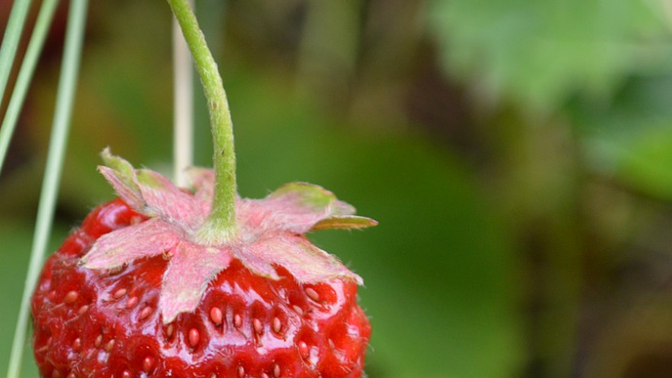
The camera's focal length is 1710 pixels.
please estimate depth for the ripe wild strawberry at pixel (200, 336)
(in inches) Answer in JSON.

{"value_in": 3.0}

